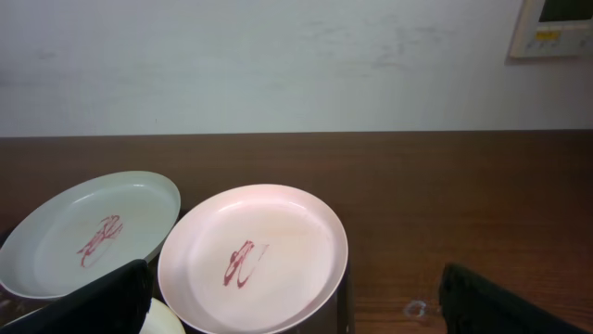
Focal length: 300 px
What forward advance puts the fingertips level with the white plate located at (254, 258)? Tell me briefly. 17.3 centimetres in the pointing direction.
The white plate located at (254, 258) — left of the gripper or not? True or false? true
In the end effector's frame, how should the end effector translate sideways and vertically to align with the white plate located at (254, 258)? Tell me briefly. It's 4.2 centimetres left and 14.7 centimetres down.
